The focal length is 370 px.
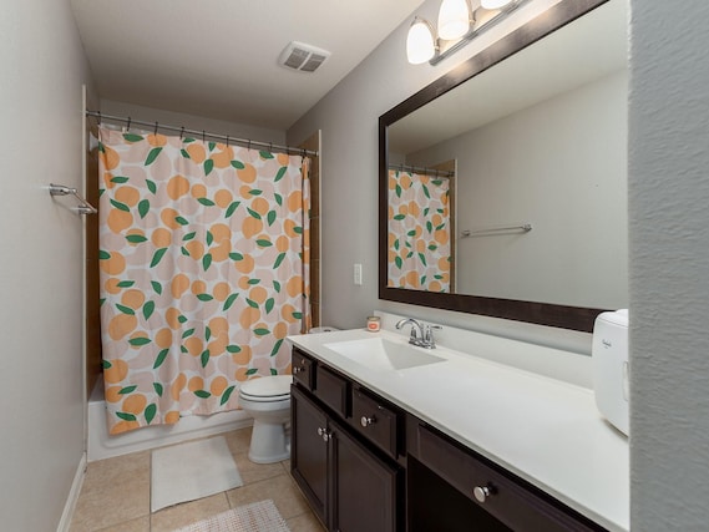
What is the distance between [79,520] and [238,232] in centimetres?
175

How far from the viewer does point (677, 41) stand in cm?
31

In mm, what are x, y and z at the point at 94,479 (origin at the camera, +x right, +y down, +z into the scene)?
(-1423, 1163, 2017)

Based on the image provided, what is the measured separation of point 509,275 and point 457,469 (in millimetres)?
761

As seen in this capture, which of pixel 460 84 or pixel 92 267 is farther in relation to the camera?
pixel 92 267

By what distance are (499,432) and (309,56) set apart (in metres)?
2.21

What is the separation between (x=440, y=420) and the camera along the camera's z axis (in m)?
0.92

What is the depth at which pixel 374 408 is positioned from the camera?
1.17 m

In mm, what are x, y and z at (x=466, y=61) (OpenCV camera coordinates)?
(465, -848, 1557)

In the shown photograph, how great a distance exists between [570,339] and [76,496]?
92.4 inches

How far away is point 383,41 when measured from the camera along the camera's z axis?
82.9 inches

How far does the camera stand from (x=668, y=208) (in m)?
0.32

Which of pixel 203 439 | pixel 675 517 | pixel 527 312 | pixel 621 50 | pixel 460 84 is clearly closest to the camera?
pixel 675 517

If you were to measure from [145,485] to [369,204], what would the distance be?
197 centimetres

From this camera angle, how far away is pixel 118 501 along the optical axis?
1.83m

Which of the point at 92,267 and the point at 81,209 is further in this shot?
the point at 92,267

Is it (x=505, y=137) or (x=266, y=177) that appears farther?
(x=266, y=177)

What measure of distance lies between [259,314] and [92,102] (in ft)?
6.01

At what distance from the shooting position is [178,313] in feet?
7.95

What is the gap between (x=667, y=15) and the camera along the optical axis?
32 centimetres

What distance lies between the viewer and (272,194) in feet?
9.02

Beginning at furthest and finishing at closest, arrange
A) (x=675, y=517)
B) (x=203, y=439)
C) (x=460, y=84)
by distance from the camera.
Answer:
(x=203, y=439), (x=460, y=84), (x=675, y=517)

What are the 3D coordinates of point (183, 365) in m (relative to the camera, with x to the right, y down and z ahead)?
(-1.13, 0.66, 2.45)
